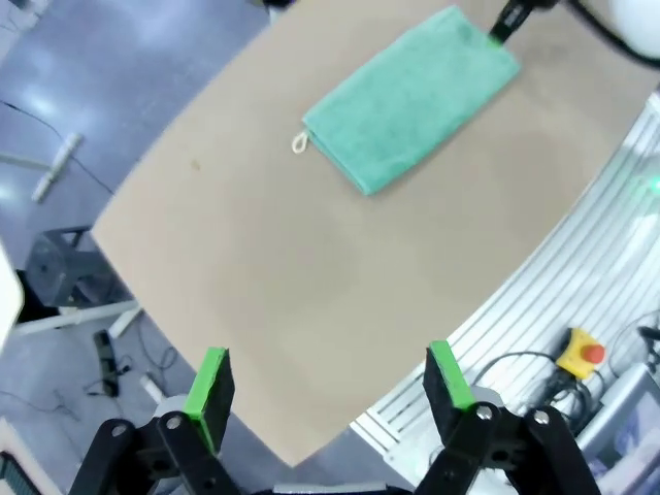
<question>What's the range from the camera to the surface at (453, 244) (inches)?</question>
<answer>The depth is 21.5 inches.</answer>
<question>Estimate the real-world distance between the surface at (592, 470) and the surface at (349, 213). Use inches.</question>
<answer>Best guess: 29.9 inches.</answer>
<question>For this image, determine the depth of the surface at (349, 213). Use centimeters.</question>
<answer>The camera is 57.0 centimeters from the surface at (349, 213).</answer>
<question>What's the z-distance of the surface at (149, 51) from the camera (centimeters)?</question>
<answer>The depth is 162.8 centimeters.</answer>
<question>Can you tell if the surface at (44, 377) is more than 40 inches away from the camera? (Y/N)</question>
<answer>Y</answer>
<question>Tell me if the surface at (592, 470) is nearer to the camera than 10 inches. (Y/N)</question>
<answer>N</answer>
